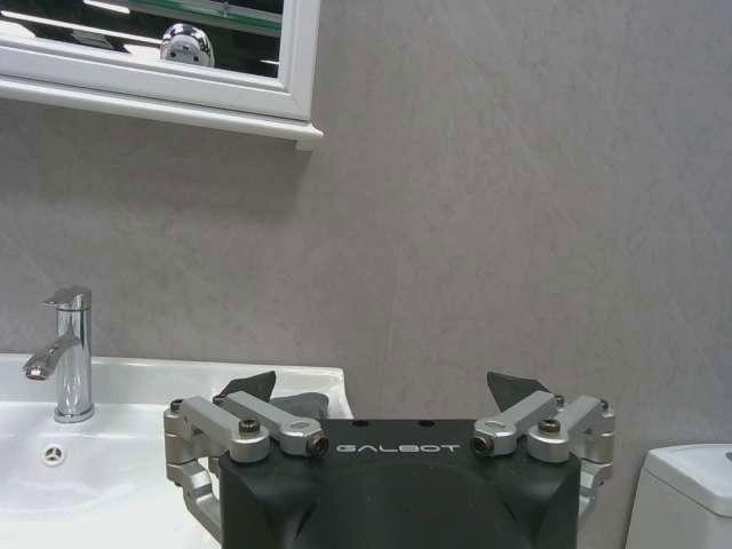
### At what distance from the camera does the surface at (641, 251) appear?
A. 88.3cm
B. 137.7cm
A. 88.3cm

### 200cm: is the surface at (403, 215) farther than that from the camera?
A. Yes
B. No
B. No

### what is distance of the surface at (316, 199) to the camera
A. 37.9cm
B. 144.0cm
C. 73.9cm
C. 73.9cm

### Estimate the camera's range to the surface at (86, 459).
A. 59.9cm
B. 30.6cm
A. 59.9cm

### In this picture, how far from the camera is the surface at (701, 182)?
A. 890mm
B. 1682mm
A. 890mm

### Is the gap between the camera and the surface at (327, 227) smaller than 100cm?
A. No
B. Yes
B. Yes

